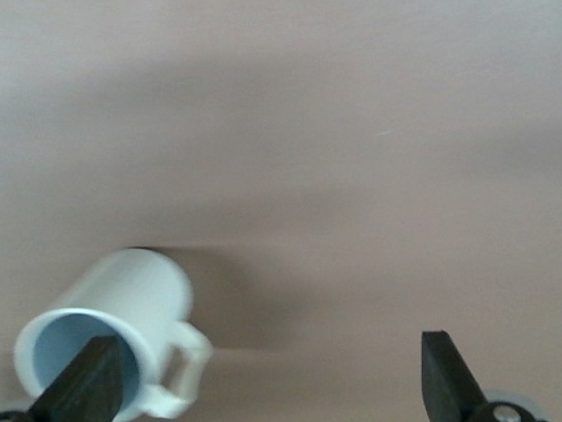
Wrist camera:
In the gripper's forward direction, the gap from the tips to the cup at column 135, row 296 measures 171 mm.
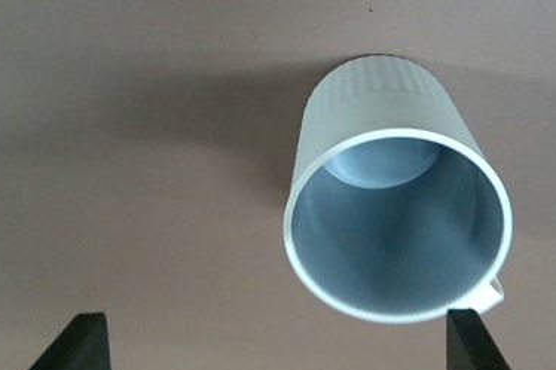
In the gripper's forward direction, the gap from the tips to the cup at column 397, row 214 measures 115 mm.
